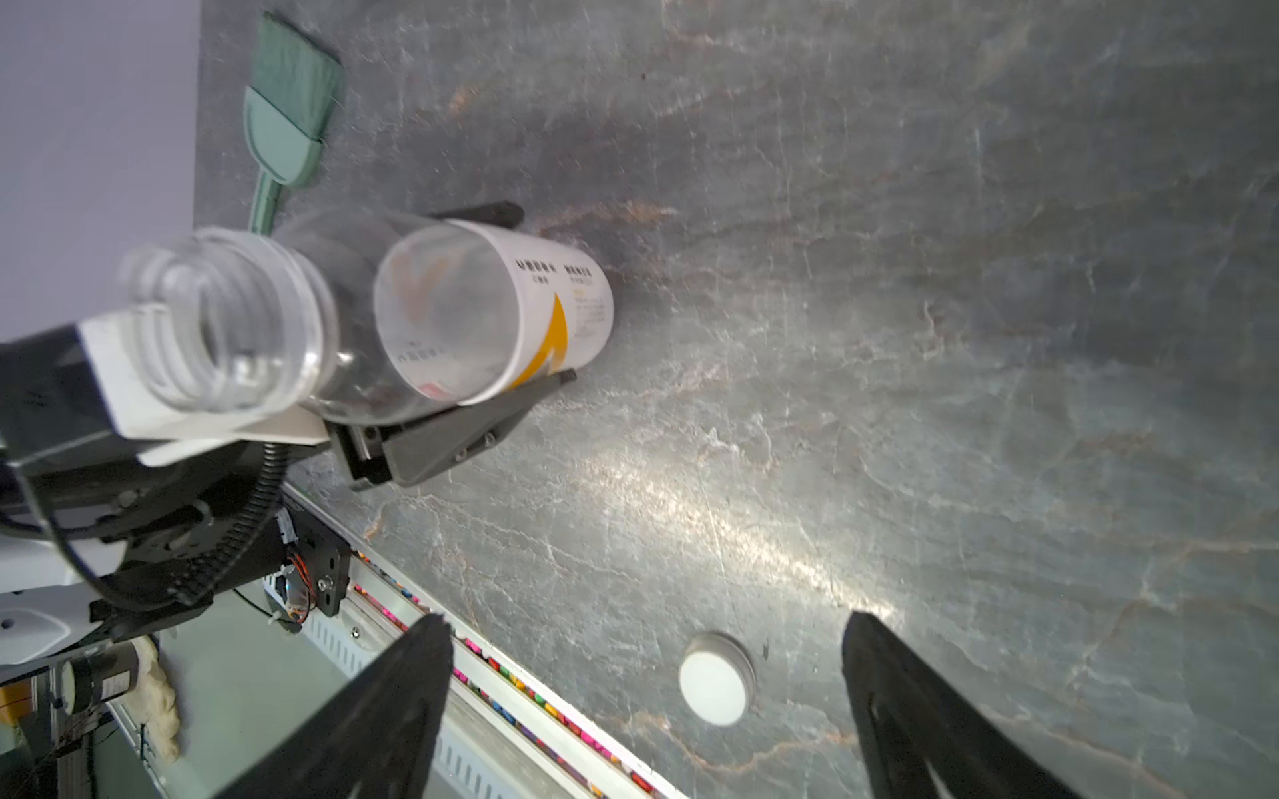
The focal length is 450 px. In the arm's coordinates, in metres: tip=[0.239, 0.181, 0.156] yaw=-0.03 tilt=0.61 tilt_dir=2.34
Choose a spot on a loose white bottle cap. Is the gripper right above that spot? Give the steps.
Loose white bottle cap: pixel (717, 680)
Where the gripper would land: (775, 482)
Gap right in the image ≈ -0.025 m
Gap up in the image ≈ -0.100 m
Image right, in the arm's axes = (cos(yaw), sin(yaw)) = (cos(-0.03), sin(-0.03)) = (1.000, -0.030)
Image up, in the arm's axes = (-sin(yaw), cos(yaw)) = (0.030, 1.000)
Move = gap right × image right + gap up × image up = -0.025 × (1.000, -0.030) + (-0.100) × (0.030, 1.000) = (-0.028, -0.099) m
Goal = tip + move = (0.239, 0.181) + (-0.028, -0.099) = (0.211, 0.082) m
Length of the move = √((-0.028)² + (-0.099)²) = 0.103 m
Lined up (within 0.02 m)? 0.103 ≥ 0.02, so no
